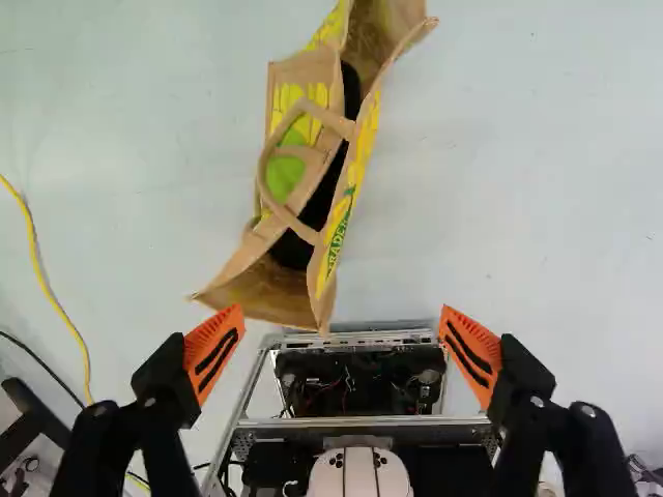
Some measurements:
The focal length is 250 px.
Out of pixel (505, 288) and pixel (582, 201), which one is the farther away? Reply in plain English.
My answer is pixel (505, 288).

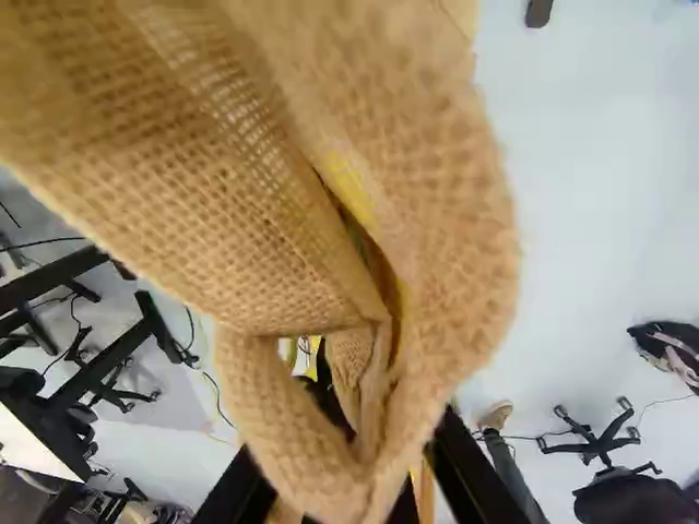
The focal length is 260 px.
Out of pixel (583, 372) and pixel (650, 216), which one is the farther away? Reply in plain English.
My answer is pixel (583, 372).

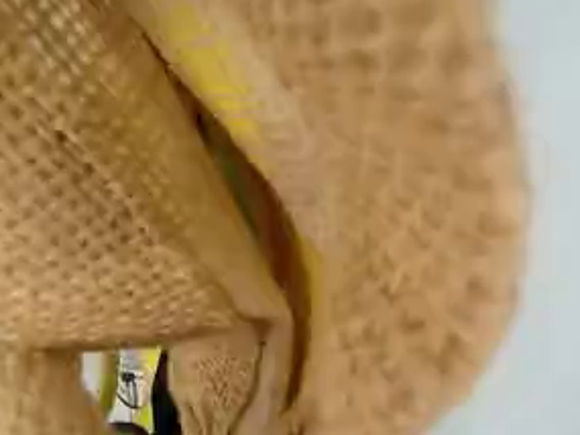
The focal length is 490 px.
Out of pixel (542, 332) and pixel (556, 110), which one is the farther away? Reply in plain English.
My answer is pixel (542, 332).

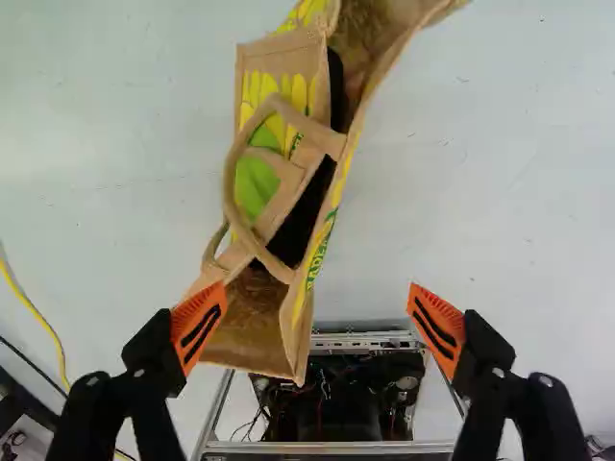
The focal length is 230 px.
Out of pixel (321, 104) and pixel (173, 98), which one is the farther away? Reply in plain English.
My answer is pixel (173, 98).

